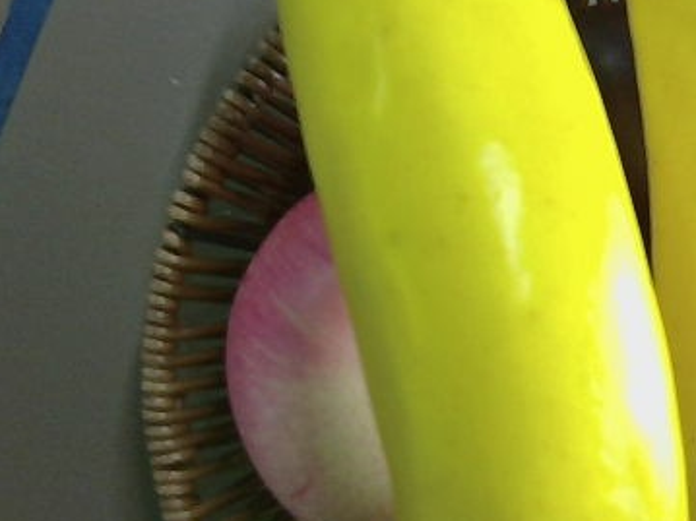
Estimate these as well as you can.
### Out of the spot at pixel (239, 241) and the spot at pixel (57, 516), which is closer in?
spot at pixel (239, 241)

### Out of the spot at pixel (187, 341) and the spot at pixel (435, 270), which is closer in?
spot at pixel (435, 270)

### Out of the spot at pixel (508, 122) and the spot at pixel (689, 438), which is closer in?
spot at pixel (508, 122)

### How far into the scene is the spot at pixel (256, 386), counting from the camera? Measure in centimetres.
16.5

